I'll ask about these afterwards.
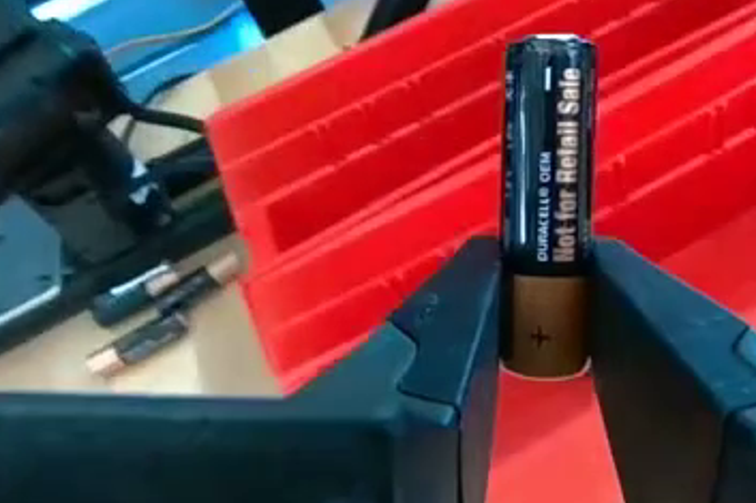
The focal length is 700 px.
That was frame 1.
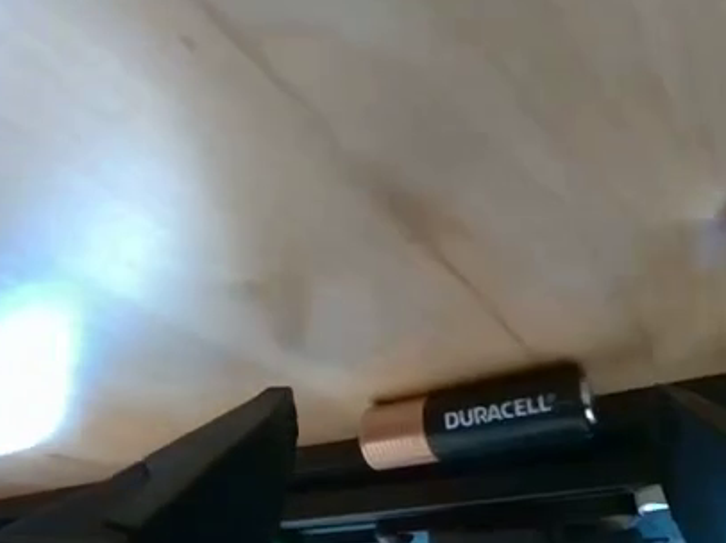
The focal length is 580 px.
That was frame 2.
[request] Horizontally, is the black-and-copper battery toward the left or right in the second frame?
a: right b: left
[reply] a
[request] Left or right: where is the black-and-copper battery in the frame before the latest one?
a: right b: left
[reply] a
